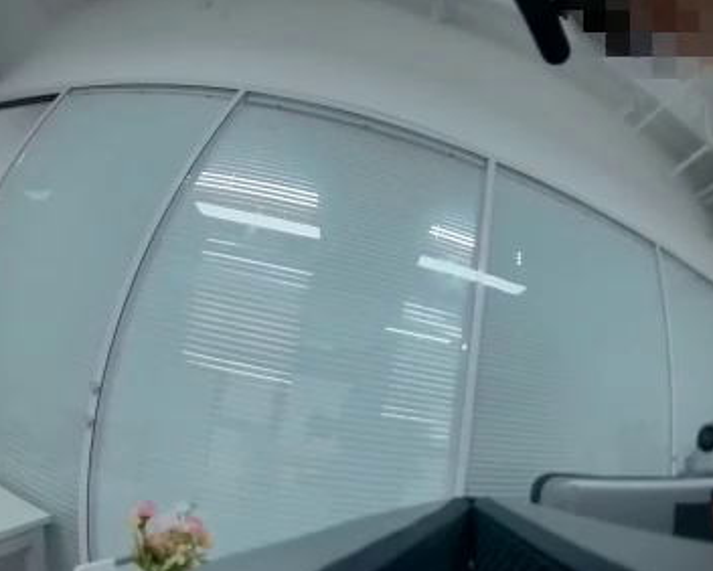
Is pixel (365, 282) or is pixel (341, 478) the farther one from the camera? Answer in a sentence. Answer: Pixel (365, 282) is farther.
dist pixel (416, 179) to pixel (302, 183) (metres)? Tell me briefly. Answer: roughly 0.422 metres
Tell me whether pixel (398, 440) is closer to the camera than pixel (653, 333). Write 1 for yes and 0 for no. Answer: 1
